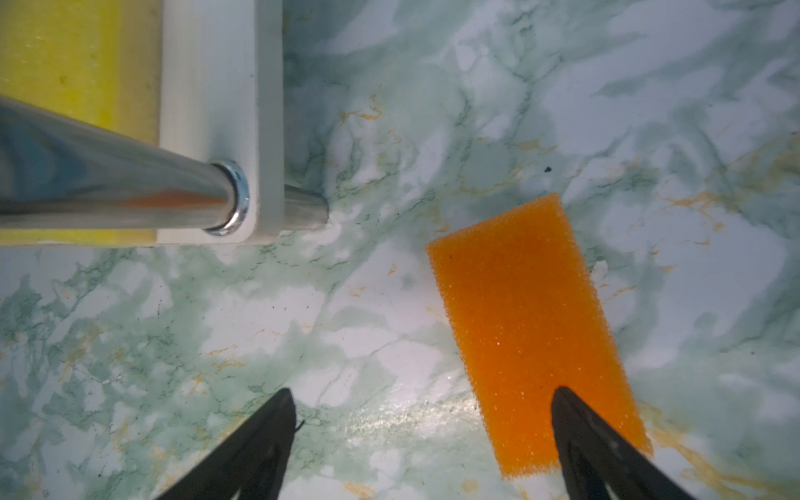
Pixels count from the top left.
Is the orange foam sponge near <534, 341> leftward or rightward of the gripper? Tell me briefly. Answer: From what I can see, right.
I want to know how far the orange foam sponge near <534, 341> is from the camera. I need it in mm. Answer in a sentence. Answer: The orange foam sponge near <534, 341> sits about 131 millimeters away.
